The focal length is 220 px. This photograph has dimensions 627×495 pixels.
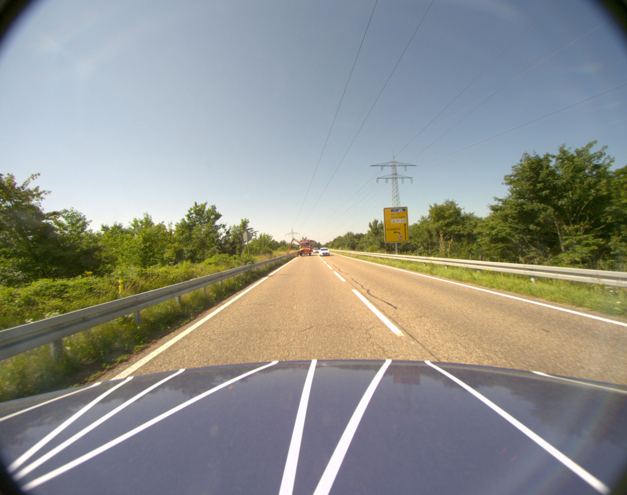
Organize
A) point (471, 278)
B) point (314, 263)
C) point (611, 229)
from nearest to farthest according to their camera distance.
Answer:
1. point (471, 278)
2. point (611, 229)
3. point (314, 263)

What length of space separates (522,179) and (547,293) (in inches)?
366

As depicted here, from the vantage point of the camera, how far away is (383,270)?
1394 centimetres

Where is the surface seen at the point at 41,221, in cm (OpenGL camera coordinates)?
(-1123, 119, -905)

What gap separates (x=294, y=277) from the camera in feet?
40.9

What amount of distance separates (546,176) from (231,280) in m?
16.1

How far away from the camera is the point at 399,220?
66.9 feet

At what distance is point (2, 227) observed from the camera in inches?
311

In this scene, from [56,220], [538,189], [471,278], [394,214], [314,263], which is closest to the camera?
[471,278]

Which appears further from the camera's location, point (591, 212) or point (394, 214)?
point (394, 214)

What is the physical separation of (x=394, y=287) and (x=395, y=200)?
77.7 metres

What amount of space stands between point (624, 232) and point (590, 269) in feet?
14.7

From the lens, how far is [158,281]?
10151mm

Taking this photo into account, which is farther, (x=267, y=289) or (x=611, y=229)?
(x=611, y=229)

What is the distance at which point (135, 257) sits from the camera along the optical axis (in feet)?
44.3

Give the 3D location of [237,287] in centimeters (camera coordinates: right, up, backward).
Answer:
(-302, -147, -860)

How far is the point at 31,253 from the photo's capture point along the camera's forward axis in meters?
8.65

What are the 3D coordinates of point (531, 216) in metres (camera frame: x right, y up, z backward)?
(12.10, 1.87, -12.32)

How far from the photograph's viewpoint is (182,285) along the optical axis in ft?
36.6

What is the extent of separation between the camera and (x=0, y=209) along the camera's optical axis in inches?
327

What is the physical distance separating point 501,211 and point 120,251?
25105 mm

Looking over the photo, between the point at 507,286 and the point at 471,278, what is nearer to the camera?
the point at 507,286

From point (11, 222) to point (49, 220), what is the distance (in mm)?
1451
